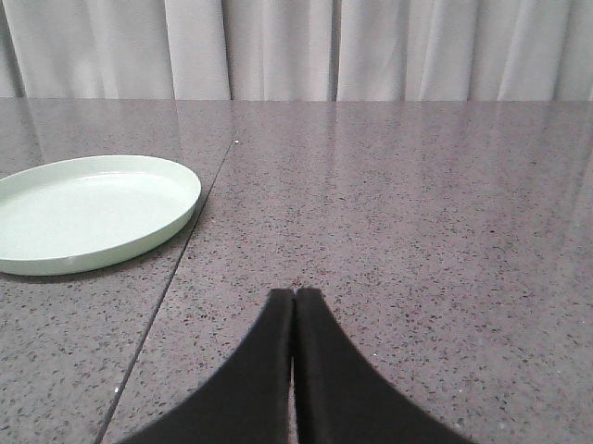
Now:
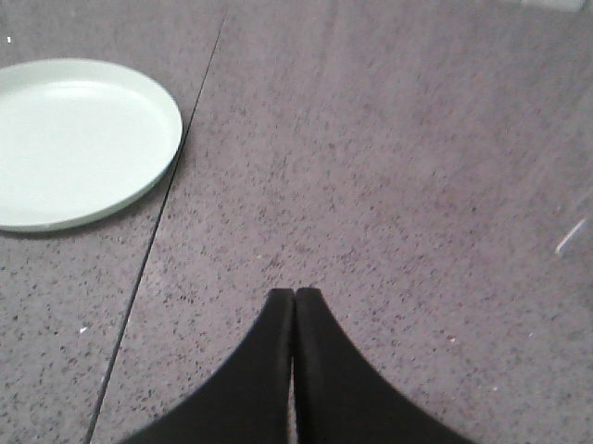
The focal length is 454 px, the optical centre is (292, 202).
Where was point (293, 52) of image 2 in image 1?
[298, 145]
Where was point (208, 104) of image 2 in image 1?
[224, 182]
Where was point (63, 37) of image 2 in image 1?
[97, 151]
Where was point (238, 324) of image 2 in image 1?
hidden
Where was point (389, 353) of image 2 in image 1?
[432, 351]
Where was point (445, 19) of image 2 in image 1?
[431, 117]
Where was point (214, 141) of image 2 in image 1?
[230, 204]
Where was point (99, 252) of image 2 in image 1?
[120, 287]
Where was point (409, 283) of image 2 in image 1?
[440, 291]
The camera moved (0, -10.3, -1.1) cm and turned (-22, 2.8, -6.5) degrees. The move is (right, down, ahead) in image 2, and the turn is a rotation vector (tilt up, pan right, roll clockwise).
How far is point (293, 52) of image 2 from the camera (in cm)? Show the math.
In image 1: (298, 145)
Lens distortion: small
Without the rotation = (298, 145) rotated by (22, -2.8, 6.5) degrees = (293, -51)
Parallax in y = -51 - 52 = -103 px
Pixels from centre = -51 - 202 = -253 px
Depth = (focal length * move down - pixels from centre * move ahead) / parallax = (454 * (-10.3) - (-253) * (-1.1)) / (-103) = (-4676.2 - 278.3) / (-103) = -4954.5 / (-103) = 48.1 cm
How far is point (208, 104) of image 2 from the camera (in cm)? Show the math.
In image 1: (224, 182)
Lens distortion: small
Without the rotation = (224, 182) rotated by (22, -2.8, 6.5) degrees = (206, -16)
Parallax in y = -16 - 104 = -120 px
Pixels from centre = -16 - 202 = -218 px
Depth = (focal length * move down - pixels from centre * move ahead) / parallax = (454 * (-10.3) - (-218) * (-1.1)) / (-120) = (-4676.2 - 239.8) / (-120) = -4916 / (-120) = 41.0 cm
